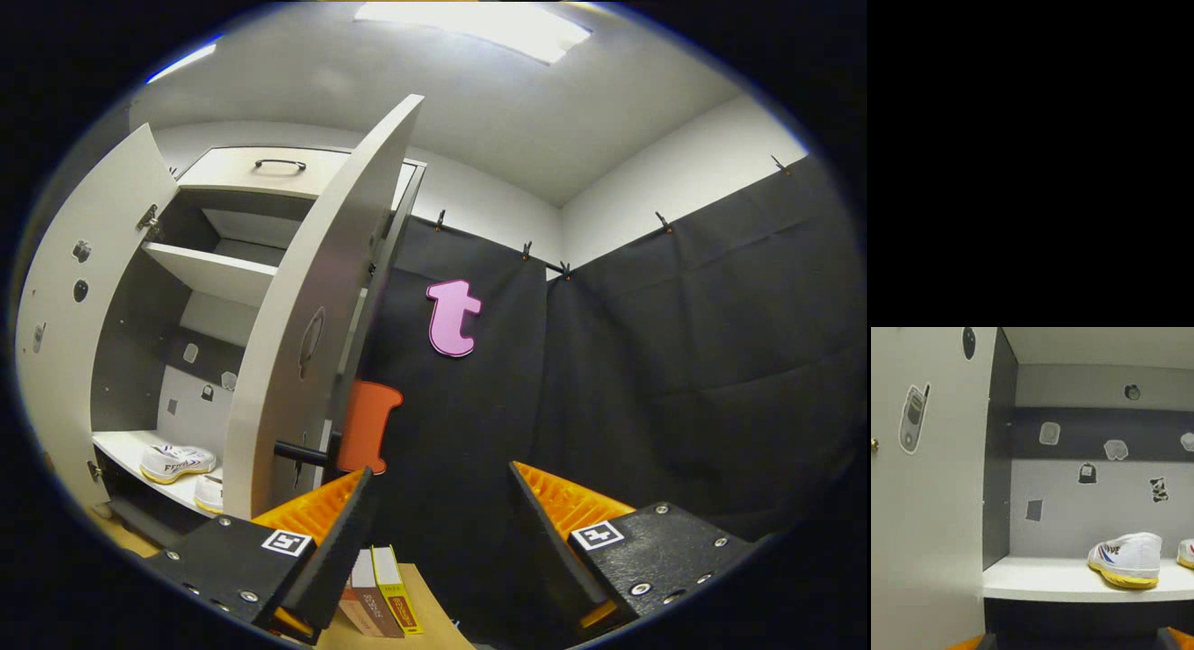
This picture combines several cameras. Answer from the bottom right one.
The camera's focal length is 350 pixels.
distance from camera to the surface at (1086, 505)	67.5 centimetres
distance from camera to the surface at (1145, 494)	65.9 centimetres
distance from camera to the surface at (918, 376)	23.7 centimetres
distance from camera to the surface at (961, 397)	33.5 centimetres
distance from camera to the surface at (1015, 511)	69.5 centimetres
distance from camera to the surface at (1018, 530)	69.6 centimetres
